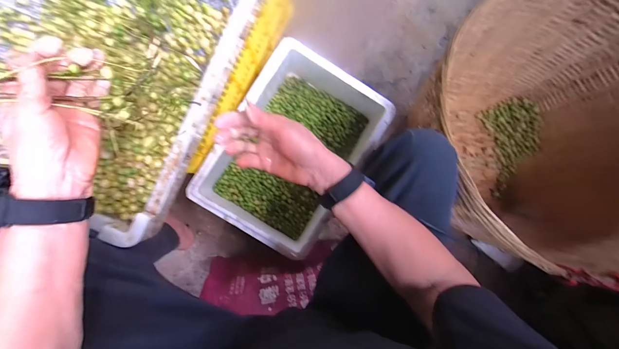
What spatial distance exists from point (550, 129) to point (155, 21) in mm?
1048

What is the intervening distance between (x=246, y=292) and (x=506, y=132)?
2.847 feet

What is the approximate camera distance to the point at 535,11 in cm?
60.9

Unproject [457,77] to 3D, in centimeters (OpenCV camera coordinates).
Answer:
(42.7, -27.8, 79.3)

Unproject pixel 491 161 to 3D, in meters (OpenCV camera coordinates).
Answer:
(0.566, -0.042, 0.859)

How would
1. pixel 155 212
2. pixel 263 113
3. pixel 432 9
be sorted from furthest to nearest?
pixel 432 9 > pixel 155 212 > pixel 263 113

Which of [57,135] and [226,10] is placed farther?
[226,10]

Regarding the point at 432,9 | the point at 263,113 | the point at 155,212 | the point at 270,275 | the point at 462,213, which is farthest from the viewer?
the point at 432,9

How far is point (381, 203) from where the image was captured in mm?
352

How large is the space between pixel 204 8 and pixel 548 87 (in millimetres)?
884

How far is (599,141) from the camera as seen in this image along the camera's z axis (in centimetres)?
63.5

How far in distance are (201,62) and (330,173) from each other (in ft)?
1.07

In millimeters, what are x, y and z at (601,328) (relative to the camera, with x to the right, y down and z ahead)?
(657, 345, 619)

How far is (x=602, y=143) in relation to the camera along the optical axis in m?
0.62

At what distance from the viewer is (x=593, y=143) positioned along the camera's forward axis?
2.151ft

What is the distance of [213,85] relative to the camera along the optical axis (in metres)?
0.46

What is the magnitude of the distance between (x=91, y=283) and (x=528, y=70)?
1.03m

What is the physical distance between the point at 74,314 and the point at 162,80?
371mm

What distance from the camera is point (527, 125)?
81.7 cm

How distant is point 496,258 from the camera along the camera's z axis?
821 mm

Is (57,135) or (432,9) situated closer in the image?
(57,135)

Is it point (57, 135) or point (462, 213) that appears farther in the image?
point (462, 213)

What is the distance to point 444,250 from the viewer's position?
0.34 metres
